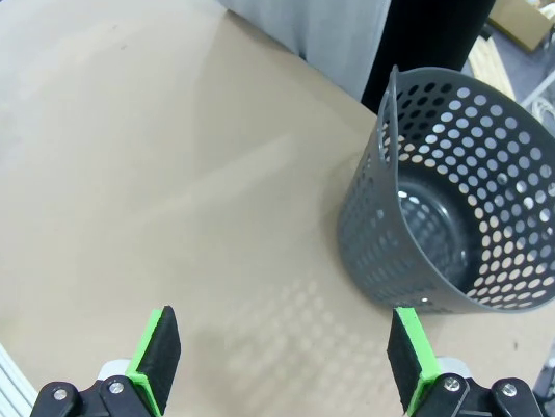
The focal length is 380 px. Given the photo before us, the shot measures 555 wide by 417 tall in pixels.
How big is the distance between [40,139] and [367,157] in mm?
436

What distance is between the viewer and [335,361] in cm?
40.4

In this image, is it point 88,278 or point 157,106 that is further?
point 157,106

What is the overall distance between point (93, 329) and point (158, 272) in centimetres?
10.2

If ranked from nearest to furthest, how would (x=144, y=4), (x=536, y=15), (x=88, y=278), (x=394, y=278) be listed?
(x=394, y=278)
(x=88, y=278)
(x=144, y=4)
(x=536, y=15)

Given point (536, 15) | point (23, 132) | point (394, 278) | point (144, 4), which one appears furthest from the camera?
point (536, 15)

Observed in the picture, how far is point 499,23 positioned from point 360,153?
2474mm

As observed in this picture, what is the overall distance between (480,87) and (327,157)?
223 mm

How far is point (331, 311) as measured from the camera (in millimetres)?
426

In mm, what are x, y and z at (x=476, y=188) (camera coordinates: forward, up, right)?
(440, 26, 256)

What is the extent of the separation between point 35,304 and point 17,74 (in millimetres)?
377

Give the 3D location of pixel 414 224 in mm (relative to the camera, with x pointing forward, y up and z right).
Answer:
(475, -20, 180)

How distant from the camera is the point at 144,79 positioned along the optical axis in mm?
510

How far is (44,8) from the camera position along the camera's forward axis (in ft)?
1.790

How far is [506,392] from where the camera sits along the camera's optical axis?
0.077 meters

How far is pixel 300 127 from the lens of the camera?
514 millimetres

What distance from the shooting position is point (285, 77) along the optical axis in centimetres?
54.5

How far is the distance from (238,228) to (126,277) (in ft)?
0.476

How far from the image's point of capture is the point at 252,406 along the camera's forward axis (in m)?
0.373

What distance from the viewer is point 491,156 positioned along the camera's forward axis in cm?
39.9

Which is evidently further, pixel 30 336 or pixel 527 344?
pixel 527 344

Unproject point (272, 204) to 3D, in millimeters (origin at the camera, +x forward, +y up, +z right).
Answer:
(465, 5, -6)

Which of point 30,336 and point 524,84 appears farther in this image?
point 524,84
